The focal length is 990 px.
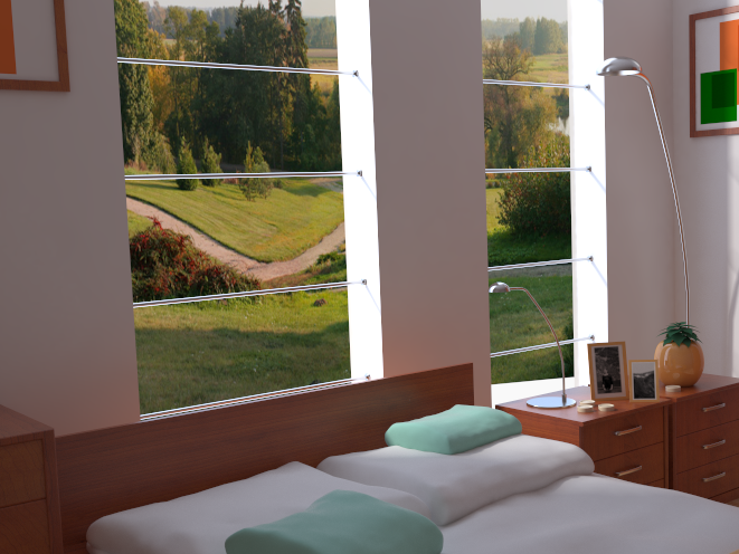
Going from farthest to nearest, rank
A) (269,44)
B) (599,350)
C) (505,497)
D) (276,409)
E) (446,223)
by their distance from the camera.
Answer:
1. (269,44)
2. (446,223)
3. (599,350)
4. (276,409)
5. (505,497)

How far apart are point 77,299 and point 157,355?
2.45 m

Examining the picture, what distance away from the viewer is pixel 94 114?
2754 millimetres

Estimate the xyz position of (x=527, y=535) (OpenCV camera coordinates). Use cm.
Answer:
(38, 62, 235)

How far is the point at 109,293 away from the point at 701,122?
8.73 ft

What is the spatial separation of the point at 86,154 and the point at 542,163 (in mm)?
3752

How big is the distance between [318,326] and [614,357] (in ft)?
8.45

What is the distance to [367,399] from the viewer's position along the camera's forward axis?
10.00 ft

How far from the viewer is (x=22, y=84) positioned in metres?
2.62

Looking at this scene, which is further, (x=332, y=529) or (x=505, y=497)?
(x=505, y=497)

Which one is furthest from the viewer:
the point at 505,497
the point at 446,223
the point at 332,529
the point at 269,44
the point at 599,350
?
the point at 269,44

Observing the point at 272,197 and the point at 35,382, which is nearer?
the point at 35,382

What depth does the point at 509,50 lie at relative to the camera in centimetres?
590

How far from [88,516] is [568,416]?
144 cm

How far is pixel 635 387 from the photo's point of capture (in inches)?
127

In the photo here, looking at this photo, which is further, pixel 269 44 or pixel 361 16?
pixel 269 44

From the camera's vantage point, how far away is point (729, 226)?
4.15 meters

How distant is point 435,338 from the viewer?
3542 millimetres

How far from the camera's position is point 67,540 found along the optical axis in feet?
8.17

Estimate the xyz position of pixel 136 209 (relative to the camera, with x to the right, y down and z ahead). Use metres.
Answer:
(-1.18, -0.34, 5.06)

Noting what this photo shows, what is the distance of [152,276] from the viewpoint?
5.12 m

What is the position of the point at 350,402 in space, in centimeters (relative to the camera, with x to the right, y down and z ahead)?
(-6, 38, 301)

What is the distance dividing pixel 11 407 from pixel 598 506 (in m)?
1.57
